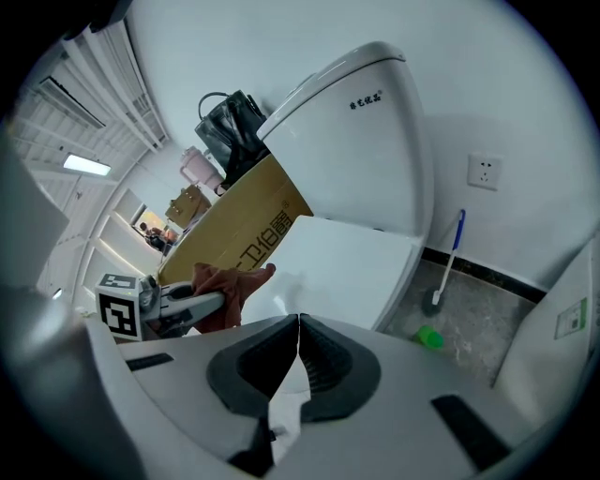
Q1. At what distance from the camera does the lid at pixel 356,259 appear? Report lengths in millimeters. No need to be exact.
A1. 265

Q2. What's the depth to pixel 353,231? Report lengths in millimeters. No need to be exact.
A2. 302

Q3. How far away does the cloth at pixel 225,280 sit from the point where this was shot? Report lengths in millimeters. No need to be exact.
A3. 205

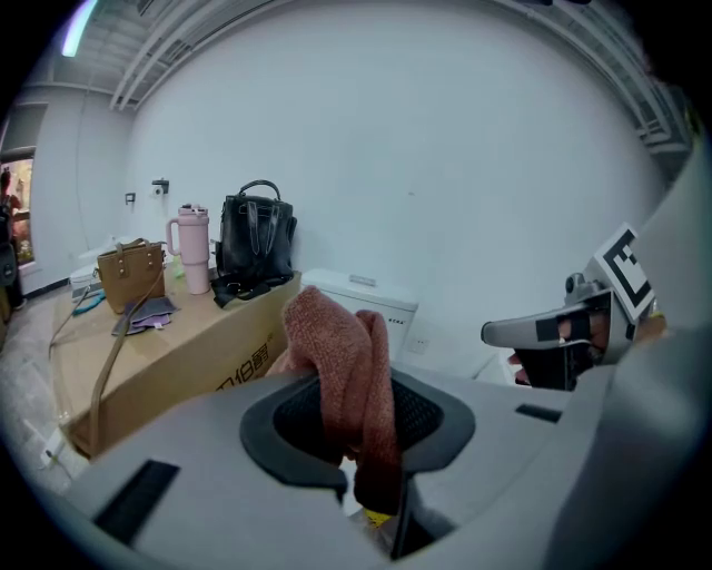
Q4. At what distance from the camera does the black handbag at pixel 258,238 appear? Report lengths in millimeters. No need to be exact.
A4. 465

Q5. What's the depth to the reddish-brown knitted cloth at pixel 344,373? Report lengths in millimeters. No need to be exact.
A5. 75

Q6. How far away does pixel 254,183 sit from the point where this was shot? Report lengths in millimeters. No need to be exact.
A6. 431

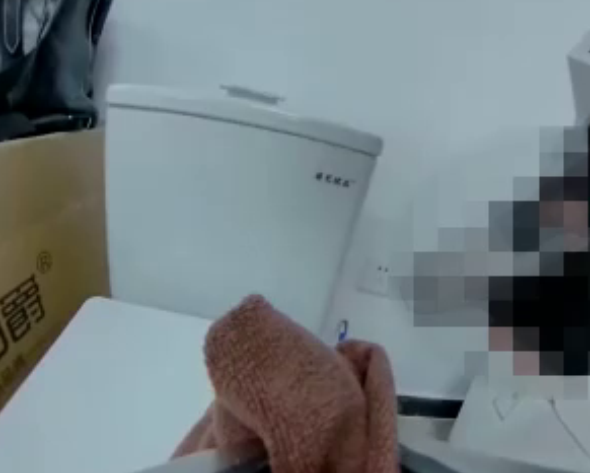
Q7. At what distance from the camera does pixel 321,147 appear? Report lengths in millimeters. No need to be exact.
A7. 367

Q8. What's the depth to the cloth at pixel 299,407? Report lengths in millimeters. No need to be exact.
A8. 72

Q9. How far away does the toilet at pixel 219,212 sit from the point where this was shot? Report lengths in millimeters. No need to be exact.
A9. 398

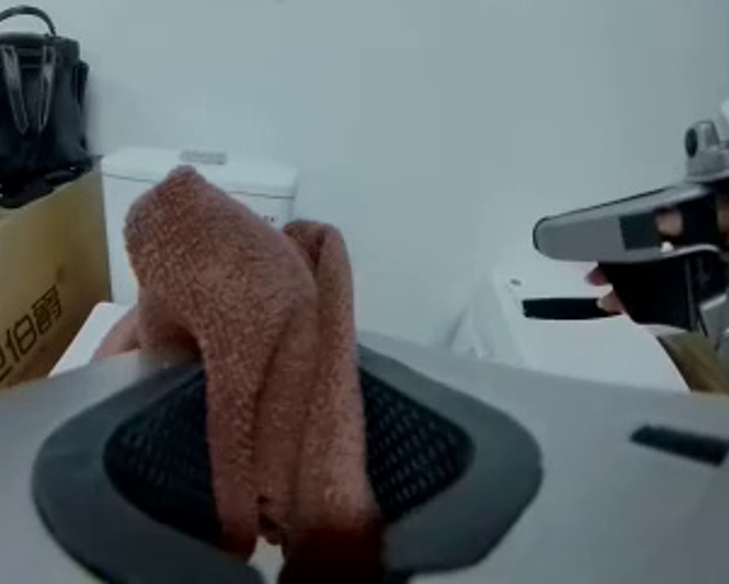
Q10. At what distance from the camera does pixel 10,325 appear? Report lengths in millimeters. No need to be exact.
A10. 467

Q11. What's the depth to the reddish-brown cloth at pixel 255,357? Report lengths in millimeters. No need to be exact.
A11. 81

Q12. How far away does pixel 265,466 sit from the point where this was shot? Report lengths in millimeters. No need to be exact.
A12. 86

